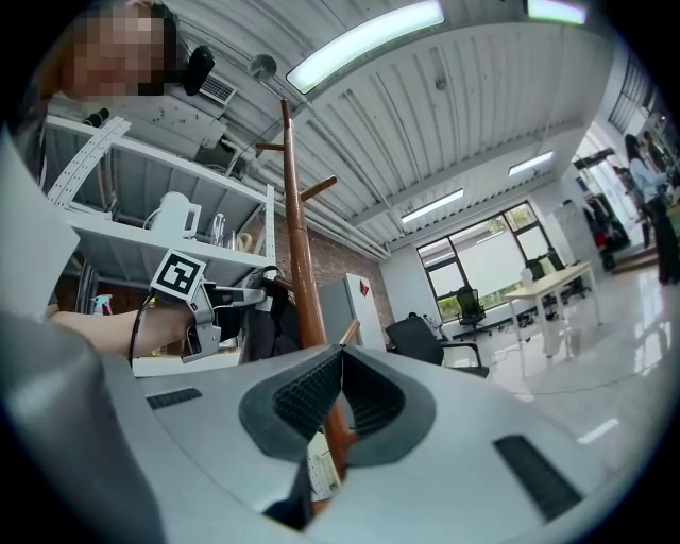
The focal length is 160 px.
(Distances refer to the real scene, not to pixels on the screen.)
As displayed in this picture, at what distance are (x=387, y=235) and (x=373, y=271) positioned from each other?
38.99 inches

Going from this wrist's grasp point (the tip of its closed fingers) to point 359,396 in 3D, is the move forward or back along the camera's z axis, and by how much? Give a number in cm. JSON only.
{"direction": "back", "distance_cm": 2.1}

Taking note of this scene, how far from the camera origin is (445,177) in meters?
2.106

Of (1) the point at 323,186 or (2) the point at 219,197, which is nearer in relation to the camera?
(1) the point at 323,186

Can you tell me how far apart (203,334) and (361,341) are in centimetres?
127.1

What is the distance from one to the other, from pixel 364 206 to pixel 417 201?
1073 mm

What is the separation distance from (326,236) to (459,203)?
316.4 cm

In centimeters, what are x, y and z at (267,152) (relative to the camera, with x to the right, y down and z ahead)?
(-73.1, -113.4, 127.4)

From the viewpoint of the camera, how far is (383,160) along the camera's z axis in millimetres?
1920

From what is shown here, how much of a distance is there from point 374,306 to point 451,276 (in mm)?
3071

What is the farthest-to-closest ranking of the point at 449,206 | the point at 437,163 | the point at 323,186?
1. the point at 449,206
2. the point at 437,163
3. the point at 323,186

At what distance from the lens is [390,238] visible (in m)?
4.184

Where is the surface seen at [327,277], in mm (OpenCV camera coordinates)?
(-213, 124, 2301)

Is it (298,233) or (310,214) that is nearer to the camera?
(298,233)

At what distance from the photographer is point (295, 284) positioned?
0.217 m

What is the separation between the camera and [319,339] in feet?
0.619

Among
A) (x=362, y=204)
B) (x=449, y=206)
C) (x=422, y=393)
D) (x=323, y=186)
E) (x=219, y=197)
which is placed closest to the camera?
(x=422, y=393)

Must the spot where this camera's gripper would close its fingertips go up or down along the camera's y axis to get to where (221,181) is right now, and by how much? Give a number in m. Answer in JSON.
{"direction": "up", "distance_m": 0.513}

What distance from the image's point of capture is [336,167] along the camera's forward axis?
6.286ft

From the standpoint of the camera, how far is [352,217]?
302.8cm

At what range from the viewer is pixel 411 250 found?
161.36 inches

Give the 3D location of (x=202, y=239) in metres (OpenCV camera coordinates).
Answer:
(-1.038, -0.220, 0.959)

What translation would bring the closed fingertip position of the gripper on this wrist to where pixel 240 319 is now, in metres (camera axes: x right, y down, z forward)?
(-0.190, 0.044, 0.166)

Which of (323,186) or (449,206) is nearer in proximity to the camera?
(323,186)

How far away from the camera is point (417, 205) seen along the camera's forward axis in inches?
117.51

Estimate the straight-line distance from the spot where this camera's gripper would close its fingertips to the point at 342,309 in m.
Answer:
1.375

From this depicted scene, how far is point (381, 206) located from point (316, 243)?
4.479 feet
